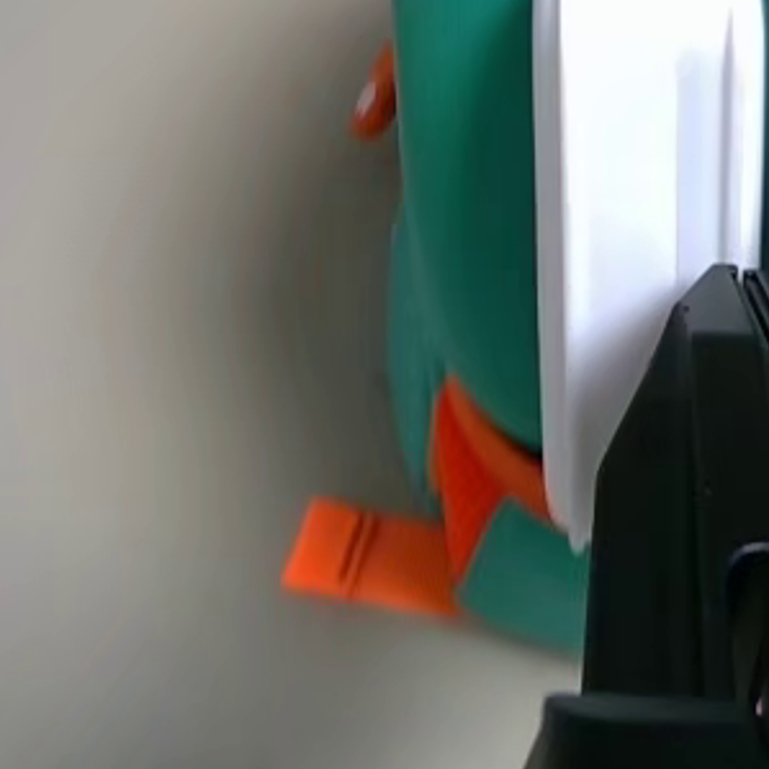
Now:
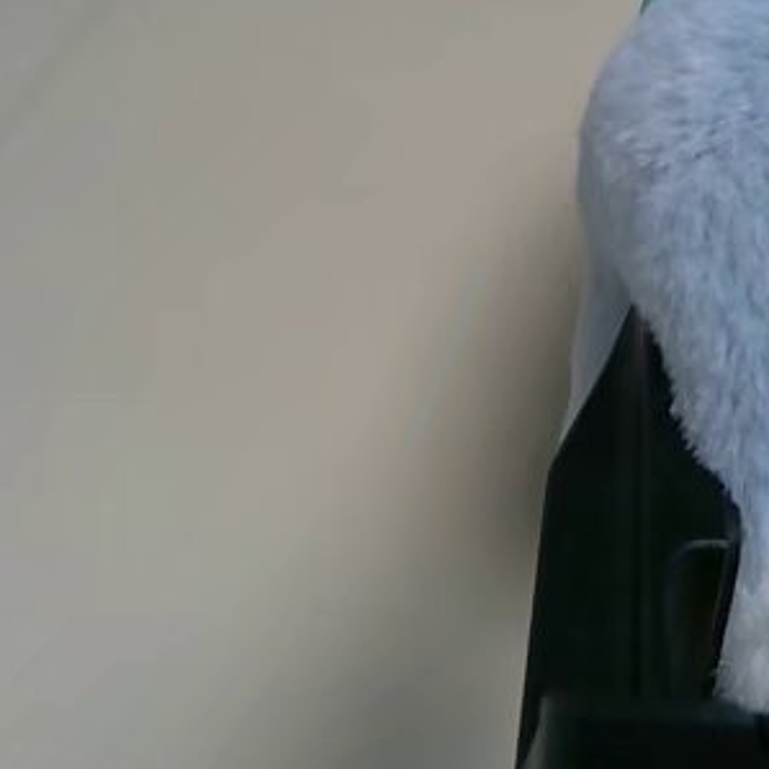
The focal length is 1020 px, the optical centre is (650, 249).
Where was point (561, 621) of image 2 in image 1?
on the gripper
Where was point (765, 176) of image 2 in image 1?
moved
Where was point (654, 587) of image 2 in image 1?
on the gripper
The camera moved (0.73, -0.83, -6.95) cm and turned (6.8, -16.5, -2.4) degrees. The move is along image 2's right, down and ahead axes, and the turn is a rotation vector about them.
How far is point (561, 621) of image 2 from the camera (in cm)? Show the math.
In image 1: it moves with the camera, so can't triangulate
Estimated depth ~ 7.7 cm
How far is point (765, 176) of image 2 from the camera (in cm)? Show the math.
In image 1: it moved, so can't triangulate
Estimated depth ~ 9.5 cm
